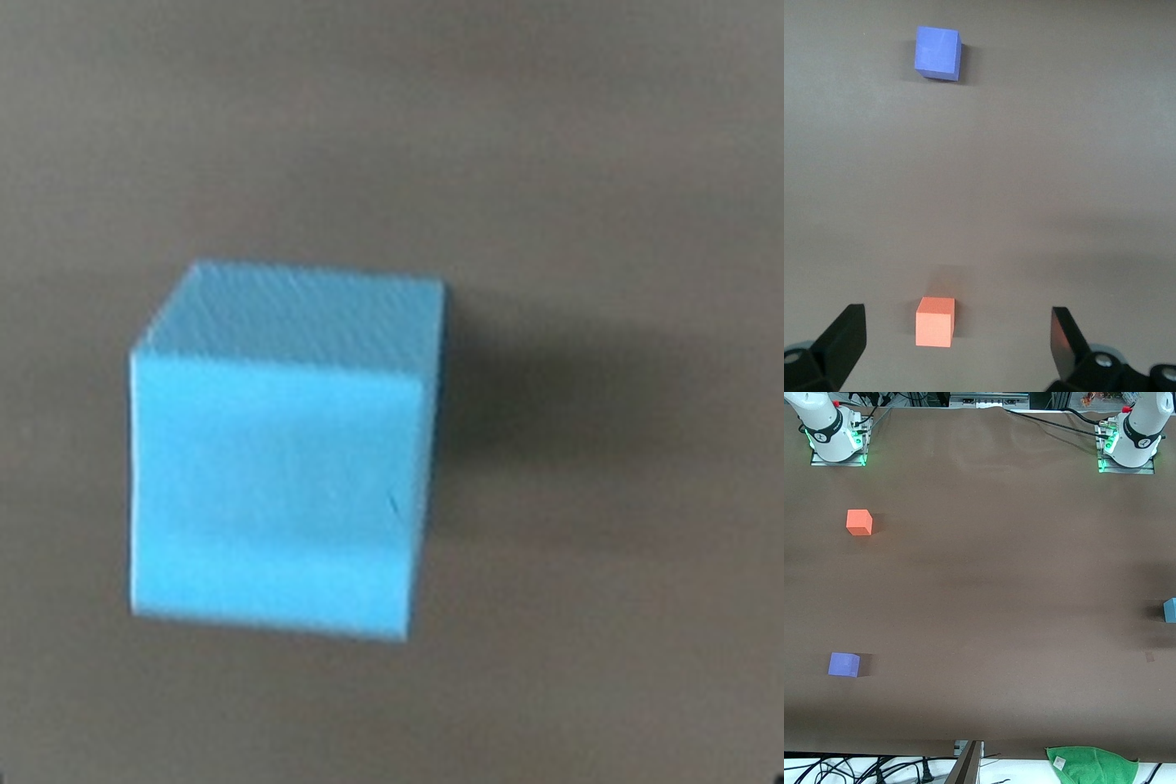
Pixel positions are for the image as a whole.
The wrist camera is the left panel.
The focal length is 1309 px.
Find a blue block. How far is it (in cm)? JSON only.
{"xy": [281, 449], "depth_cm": 27.5}
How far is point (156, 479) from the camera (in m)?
0.277
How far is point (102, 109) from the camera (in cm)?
31.1
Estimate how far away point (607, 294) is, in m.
0.322
